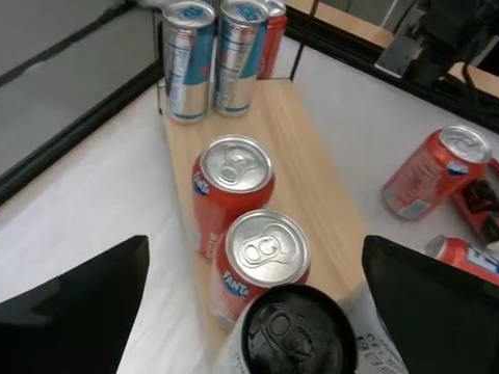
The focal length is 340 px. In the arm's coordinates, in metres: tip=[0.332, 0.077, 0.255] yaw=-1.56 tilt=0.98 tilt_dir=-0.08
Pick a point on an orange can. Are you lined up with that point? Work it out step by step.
Orange can: pixel (262, 261)
Spot straight below the gripper: (198, 368)
Gap right in the picture ≈ 0.026 m
Gap up in the picture ≈ 0.038 m
Picture right, in the arm's axes = (cos(yaw), sin(yaw)) = (cos(-1.56), sin(-1.56)) = (0.011, -1.000)
Picture up, in the arm's axes = (-sin(yaw), cos(yaw)) = (1.000, 0.011)
Move = gap right × picture right + gap up × picture up = 0.026 × (0.011, -1.000) + 0.038 × (1.000, 0.011) = (0.038, -0.026) m
Goal = tip + move = (0.332, 0.077) + (0.038, -0.026) = (0.370, 0.051) m
Length of the move = √(0.038² + (-0.026)²) = 0.046 m
Lined up (within 0.02 m)? 0.046 ≥ 0.02, so no
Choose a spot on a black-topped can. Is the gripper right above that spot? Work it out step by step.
Black-topped can: pixel (292, 337)
Spot straight below the gripper: (198, 368)
Gap right in the picture ≈ 0.030 m
Gap up in the picture ≈ -0.013 m, ignoring height (the point only appears above the landing spot because of the viewpoint)
Picture right, in the arm's axes = (cos(yaw), sin(yaw)) = (cos(-1.56), sin(-1.56)) = (0.011, -1.000)
Picture up, in the arm's axes = (-sin(yaw), cos(yaw)) = (1.000, 0.011)
Move = gap right × picture right + gap up × picture up = 0.030 × (0.011, -1.000) + (-0.013) × (1.000, 0.011) = (-0.013, -0.030) m
Goal = tip + move = (0.332, 0.077) + (-0.013, -0.030) = (0.319, 0.047) m
Length of the move = √((-0.013)² + (-0.030)²) = 0.033 m
Lined up (within 0.02 m)? 0.033 ≥ 0.02, so no
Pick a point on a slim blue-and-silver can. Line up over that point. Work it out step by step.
Slim blue-and-silver can: pixel (188, 95)
Spot straight below the gripper: (198, 368)
Gap right in the picture ≈ -0.029 m
Gap up in the picture ≈ 0.269 m
Picture right, in the arm's axes = (cos(yaw), sin(yaw)) = (cos(-1.56), sin(-1.56)) = (0.011, -1.000)
Picture up, in the arm's axes = (-sin(yaw), cos(yaw)) = (1.000, 0.011)
Move = gap right × picture right + gap up × picture up = -0.029 × (0.011, -1.000) + 0.269 × (1.000, 0.011) = (0.269, 0.032) m
Goal = tip + move = (0.332, 0.077) + (0.269, 0.032) = (0.601, 0.109) m
Length of the move = √(0.269² + 0.032²) = 0.271 m
Lined up before moving (within 0.02 m)? 0.271 ≥ 0.02, so no
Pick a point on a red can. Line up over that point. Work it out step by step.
Red can: pixel (449, 159)
Spot straight below the gripper: (198, 368)
Gap right in the picture ≈ 0.249 m
Gap up in the picture ≈ 0.183 m
Picture right, in the arm's axes = (cos(yaw), sin(yaw)) = (cos(-1.56), sin(-1.56)) = (0.011, -1.000)
Picture up, in the arm's axes = (-sin(yaw), cos(yaw)) = (1.000, 0.011)
Move = gap right × picture right + gap up × picture up = 0.249 × (0.011, -1.000) + 0.183 × (1.000, 0.011) = (0.186, -0.247) m
Goal = tip + move = (0.332, 0.077) + (0.186, -0.247) = (0.518, -0.170) m
Length of the move = √(0.186² + (-0.247)²) = 0.309 m
Lined up before moving (within 0.02 m)? 0.309 ≥ 0.02, so no
